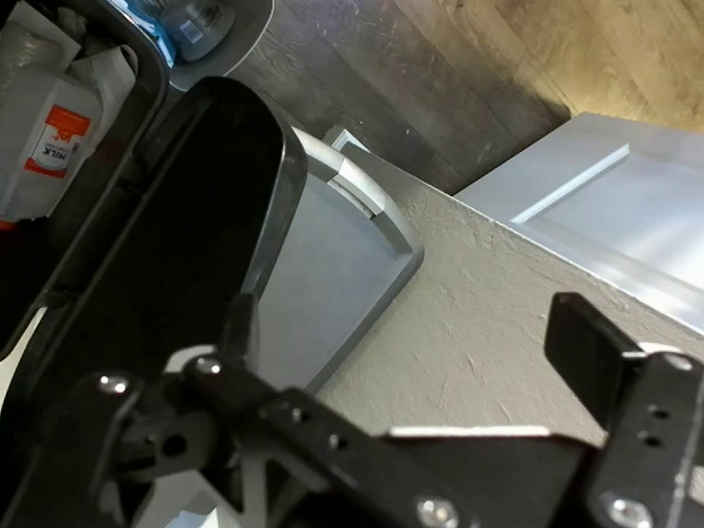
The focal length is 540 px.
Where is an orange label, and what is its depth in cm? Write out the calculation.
Pixel: (67, 123)
Edge pixels: (42, 174), (72, 112)
Size in pixels = sqrt((72 - 42)**2 + (174 - 112)**2) = 69 px
Real size ~ 9.9 cm
Distance = focal length * real size / size in pixels = 540 * 9.9 / 69 = 77.5 cm
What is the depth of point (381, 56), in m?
1.119
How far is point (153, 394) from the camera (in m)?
0.114
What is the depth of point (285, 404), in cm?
9.5
